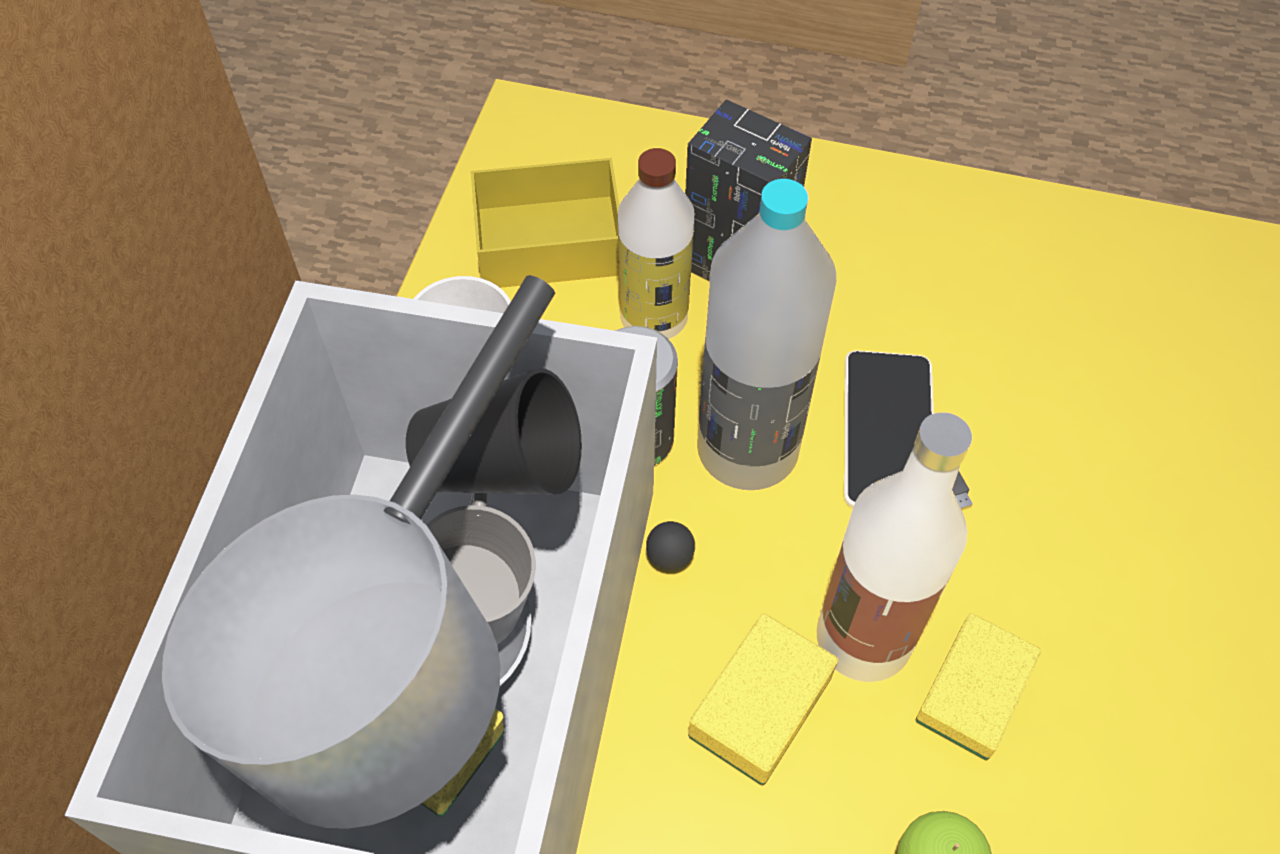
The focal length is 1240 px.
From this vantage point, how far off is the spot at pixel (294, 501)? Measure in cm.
91.3 cm
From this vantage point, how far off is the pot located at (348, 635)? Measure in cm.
79.3 cm
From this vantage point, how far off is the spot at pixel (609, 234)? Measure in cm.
118.6 cm
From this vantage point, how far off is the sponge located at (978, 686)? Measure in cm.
92.3 cm
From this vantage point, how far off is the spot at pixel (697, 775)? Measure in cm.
91.6 cm
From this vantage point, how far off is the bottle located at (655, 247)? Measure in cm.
101.3 cm
